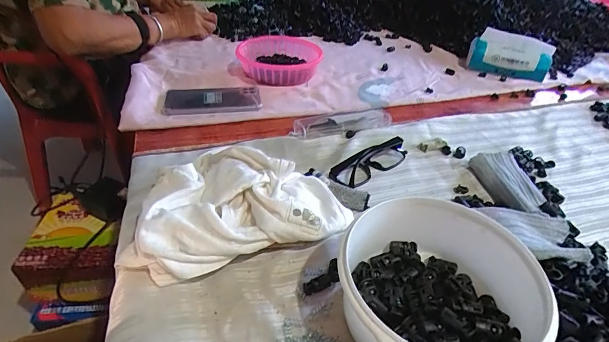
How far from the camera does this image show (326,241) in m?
0.388

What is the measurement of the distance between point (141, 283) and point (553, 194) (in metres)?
0.502

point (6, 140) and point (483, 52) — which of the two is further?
point (6, 140)

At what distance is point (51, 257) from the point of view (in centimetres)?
71.0

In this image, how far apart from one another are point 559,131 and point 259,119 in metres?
0.517

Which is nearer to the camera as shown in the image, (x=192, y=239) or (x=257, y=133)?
(x=192, y=239)

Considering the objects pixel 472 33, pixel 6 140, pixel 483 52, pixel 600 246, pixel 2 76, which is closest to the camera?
pixel 600 246

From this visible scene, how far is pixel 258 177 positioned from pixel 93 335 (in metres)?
0.479

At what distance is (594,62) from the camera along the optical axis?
0.900m

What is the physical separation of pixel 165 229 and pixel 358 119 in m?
0.353

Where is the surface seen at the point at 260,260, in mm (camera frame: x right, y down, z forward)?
(-47, 94, 375)

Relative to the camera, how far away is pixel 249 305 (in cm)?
32.9

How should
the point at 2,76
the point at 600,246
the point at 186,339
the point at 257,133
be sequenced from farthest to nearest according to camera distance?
1. the point at 2,76
2. the point at 257,133
3. the point at 600,246
4. the point at 186,339

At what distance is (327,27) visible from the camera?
1124 millimetres

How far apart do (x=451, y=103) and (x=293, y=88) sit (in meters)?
0.320

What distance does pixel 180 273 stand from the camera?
1.077ft

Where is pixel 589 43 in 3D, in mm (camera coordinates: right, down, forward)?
(773, -347, 970)

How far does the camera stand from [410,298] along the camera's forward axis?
0.310m

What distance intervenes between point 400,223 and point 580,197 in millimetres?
300

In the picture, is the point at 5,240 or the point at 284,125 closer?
the point at 284,125

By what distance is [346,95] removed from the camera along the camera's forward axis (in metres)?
0.716

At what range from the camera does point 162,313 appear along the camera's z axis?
1.020 feet

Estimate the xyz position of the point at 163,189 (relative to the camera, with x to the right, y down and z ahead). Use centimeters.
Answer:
(-15.1, 2.0, 38.2)
